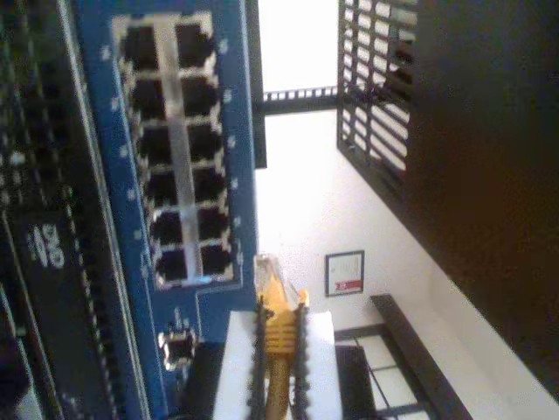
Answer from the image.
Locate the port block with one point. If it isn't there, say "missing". 175,149
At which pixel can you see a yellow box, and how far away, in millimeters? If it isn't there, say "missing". missing
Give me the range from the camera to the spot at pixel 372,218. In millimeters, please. 4186
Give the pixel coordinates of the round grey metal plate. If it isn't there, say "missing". missing
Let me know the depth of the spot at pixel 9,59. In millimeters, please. 127
